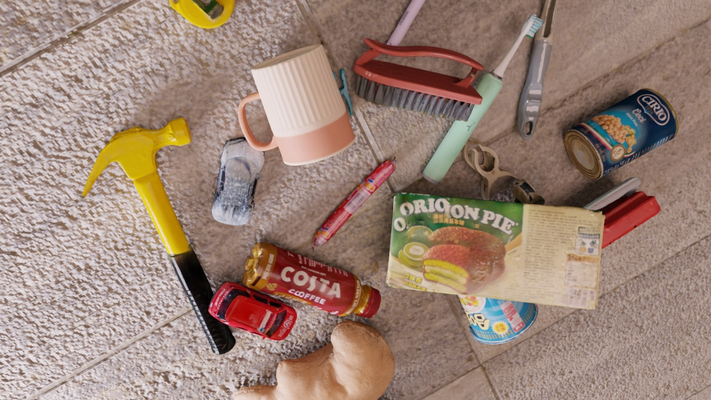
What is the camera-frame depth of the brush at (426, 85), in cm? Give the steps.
Edge pixels: (353, 70), (481, 96)
Actual size across the view ≈ 14.6 cm
Size in pixels = √((481 - 353)² + (96 - 70)²) = 131 px
Focal length ≈ 510 px
Distance = focal length × actual size / size in pixels = 510 × 14.6 / 131 = 56.8 cm
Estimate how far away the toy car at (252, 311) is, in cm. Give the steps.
Edge pixels: (212, 297), (292, 329)
Actual size across the view ≈ 10.6 cm
Size in pixels = √((292 - 212)² + (329 - 297)²) = 86 px
Distance = focal length × actual size / size in pixels = 510 × 10.6 / 86 = 62.9 cm
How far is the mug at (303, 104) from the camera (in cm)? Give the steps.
Edge pixels: (272, 58), (311, 163)
Actual size across the view ≈ 12.0 cm
Size in pixels = √((311 - 272)² + (163 - 58)²) = 112 px
Distance = focal length × actual size / size in pixels = 510 × 12.0 / 112 = 54.6 cm
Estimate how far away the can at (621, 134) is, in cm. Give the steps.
Edge pixels: (571, 161), (671, 105)
Actual size across the view ≈ 14.6 cm
Size in pixels = √((671 - 571)² + (161 - 105)²) = 115 px
Distance = focal length × actual size / size in pixels = 510 × 14.6 / 115 = 64.7 cm
